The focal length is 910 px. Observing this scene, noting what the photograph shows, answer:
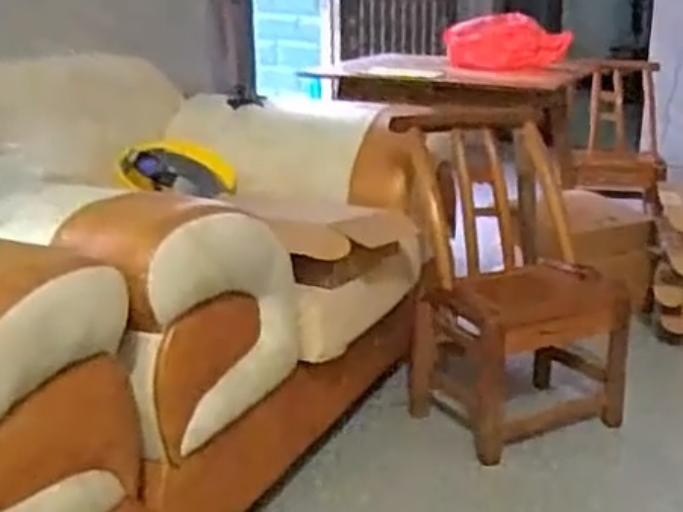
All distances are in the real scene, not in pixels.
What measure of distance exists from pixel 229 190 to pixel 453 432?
2.303 ft

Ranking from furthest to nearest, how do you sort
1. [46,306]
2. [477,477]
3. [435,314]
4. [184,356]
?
[435,314], [477,477], [184,356], [46,306]

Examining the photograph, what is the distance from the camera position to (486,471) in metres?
1.706

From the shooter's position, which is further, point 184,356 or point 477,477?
point 477,477

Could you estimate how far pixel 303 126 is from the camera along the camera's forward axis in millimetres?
2198

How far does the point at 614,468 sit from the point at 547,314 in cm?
33.1

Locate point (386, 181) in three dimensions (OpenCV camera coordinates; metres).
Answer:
(0.110, -0.166, 2.060)

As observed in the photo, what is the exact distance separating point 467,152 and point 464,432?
2.006 feet

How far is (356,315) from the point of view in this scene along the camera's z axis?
1722 millimetres

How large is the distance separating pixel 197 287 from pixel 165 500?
0.998 ft

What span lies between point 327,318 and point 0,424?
0.710 m

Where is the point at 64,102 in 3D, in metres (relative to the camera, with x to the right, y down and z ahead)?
(-0.488, -0.276, 1.784)

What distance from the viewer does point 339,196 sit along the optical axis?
7.137 ft

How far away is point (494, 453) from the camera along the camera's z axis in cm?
162.9

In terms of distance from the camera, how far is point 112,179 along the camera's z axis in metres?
1.956

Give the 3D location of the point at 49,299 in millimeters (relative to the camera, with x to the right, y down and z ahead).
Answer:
(-296, 47, 1017)

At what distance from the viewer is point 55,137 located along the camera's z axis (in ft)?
5.894

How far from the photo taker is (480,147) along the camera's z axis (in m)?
1.960

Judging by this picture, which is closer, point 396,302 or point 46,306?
point 46,306

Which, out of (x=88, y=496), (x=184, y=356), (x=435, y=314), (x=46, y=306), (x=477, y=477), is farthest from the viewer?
(x=435, y=314)

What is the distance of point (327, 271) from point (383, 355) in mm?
394

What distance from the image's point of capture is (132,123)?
201.5cm
